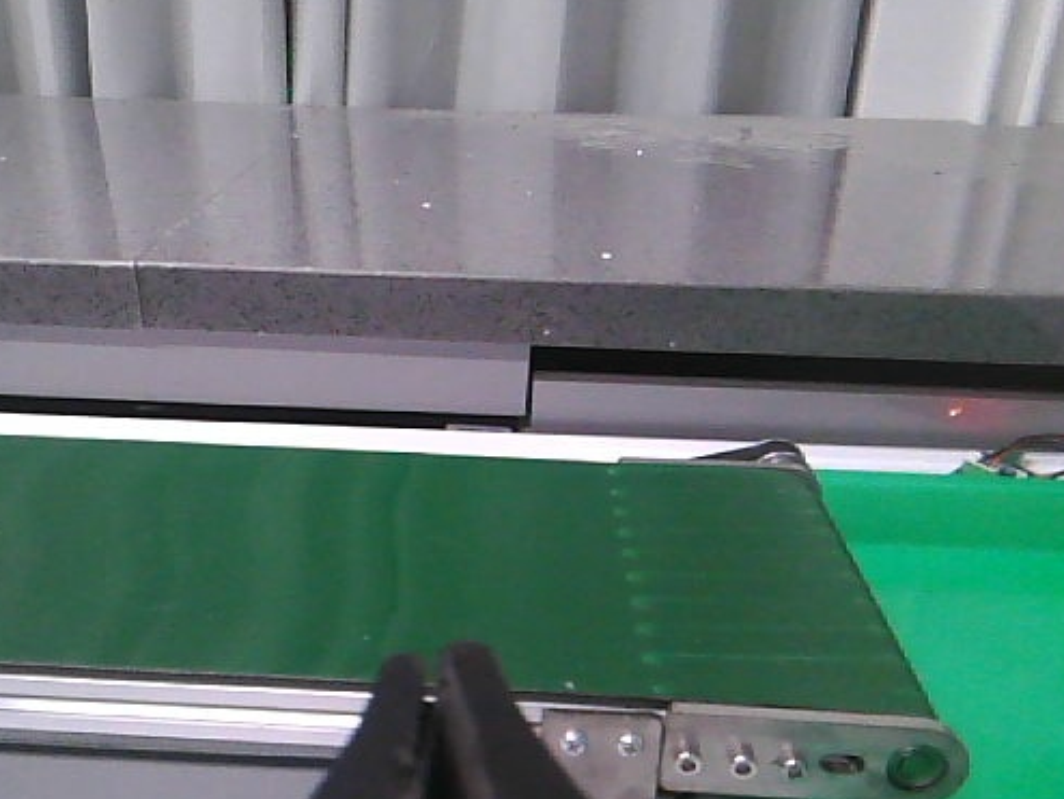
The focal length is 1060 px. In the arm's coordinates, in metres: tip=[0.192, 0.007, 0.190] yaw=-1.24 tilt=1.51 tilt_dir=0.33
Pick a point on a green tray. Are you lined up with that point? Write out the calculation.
Green tray: at (1013, 683)
Where the gripper would land if lowered vertically: below the image
Gap right in the image ≈ 0.223 m
Gap up in the image ≈ 0.243 m
Image right, in the arm's axes = (cos(yaw), sin(yaw)) = (cos(-1.24), sin(-1.24)) = (0.325, -0.946)
Image up, in the arm's axes = (-sin(yaw), cos(yaw)) = (0.946, 0.325)
Move = gap right · image right + gap up · image up = 0.223 · (0.325, -0.946) + 0.243 · (0.946, 0.325) = (0.302, -0.132) m
Goal = tip + move = (0.192, 0.007) + (0.302, -0.132) = (0.494, -0.125) m
Length of the move = √(0.302² + (-0.132)²) = 0.330 m
Lined up (within 0.02 m)? 0.330 ≥ 0.02, so no
